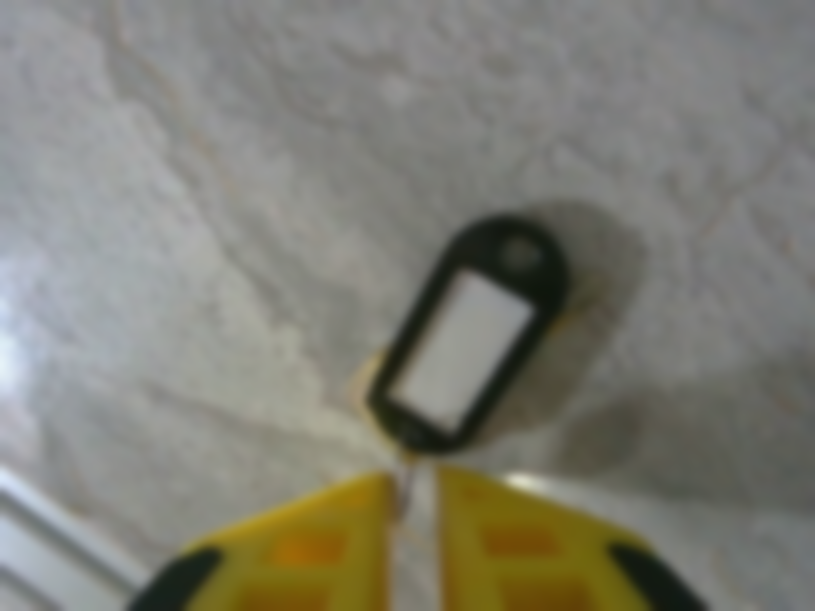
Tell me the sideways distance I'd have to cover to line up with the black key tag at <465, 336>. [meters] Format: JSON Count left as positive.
{"left_m": -0.009}

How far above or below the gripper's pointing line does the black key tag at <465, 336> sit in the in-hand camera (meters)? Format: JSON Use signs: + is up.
{"up_m": 0.030}

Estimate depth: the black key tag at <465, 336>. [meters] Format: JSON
{"value_m": 0.087}

